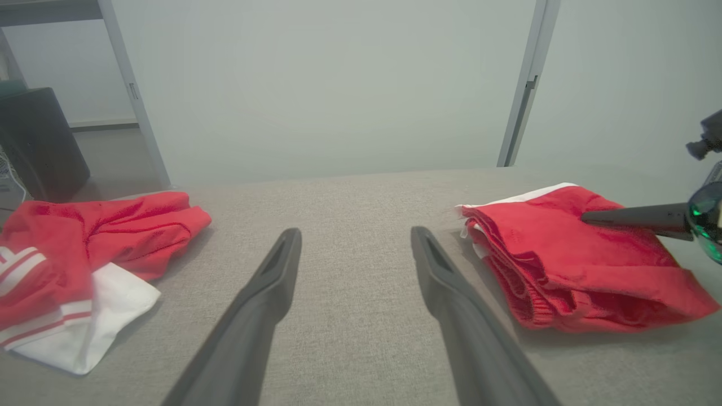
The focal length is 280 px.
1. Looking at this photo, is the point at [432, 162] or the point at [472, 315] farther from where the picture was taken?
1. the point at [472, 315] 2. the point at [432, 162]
2.
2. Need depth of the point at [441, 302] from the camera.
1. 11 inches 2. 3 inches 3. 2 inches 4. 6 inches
2.
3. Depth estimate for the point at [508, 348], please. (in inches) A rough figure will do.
2 inches.
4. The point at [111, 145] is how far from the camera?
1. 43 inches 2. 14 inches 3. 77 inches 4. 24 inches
3.
